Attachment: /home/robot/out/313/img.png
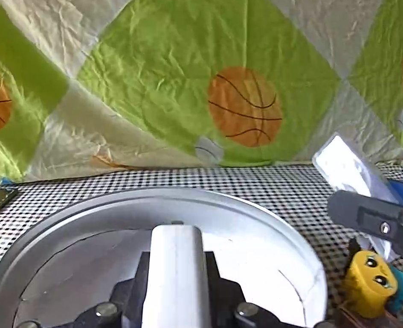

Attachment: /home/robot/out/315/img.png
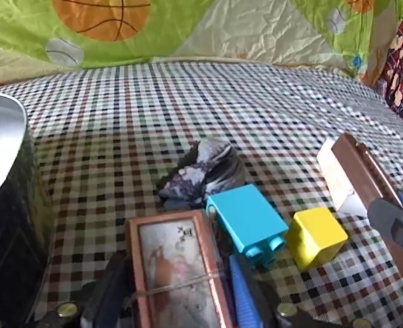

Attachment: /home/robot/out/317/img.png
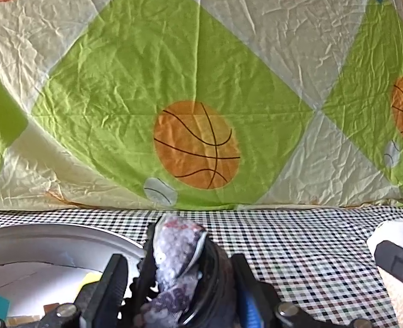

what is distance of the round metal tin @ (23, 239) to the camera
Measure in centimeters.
24.3 centimetres

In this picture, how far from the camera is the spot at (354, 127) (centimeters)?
49.2 centimetres

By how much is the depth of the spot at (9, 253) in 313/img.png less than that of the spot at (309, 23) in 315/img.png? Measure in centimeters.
28.6 centimetres

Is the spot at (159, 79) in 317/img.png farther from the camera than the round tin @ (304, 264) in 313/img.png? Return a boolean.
true

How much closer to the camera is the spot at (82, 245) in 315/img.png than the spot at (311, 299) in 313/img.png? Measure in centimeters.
2.7 centimetres

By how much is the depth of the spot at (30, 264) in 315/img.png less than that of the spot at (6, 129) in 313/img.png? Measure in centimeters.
28.9 centimetres

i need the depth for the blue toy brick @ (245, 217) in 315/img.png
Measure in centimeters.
13.4 centimetres

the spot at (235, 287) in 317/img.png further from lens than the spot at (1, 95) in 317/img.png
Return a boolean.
false

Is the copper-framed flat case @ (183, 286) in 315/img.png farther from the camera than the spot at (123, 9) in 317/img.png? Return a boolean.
false

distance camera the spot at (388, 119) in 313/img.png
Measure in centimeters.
55.1 centimetres

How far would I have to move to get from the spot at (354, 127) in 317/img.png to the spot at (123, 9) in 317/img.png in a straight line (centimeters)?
50.6 centimetres

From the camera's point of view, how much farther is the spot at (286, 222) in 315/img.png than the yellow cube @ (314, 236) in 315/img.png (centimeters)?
3.9 centimetres

